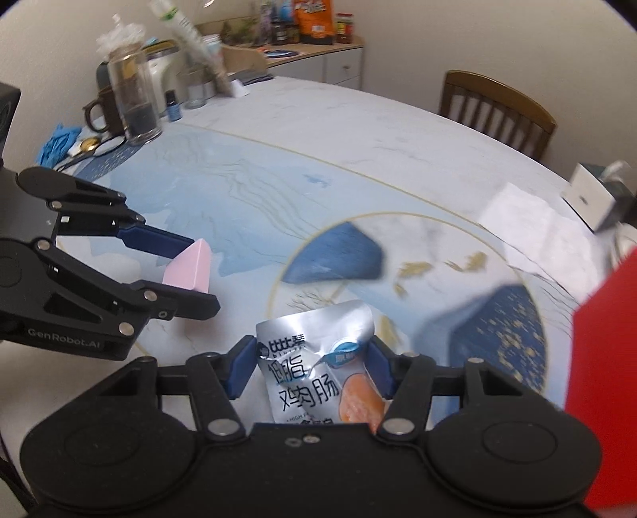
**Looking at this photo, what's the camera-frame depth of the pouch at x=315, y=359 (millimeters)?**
The pouch at x=315, y=359 sits about 128 mm away.

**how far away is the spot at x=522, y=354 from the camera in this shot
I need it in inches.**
Around 7.7 in.

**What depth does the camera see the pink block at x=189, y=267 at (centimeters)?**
The depth is 17.9 cm.

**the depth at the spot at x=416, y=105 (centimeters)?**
The camera is 102.7 cm from the spot at x=416, y=105.

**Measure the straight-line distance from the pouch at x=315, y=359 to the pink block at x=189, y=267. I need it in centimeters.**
roughly 10.4 cm

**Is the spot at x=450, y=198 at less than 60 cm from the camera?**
yes

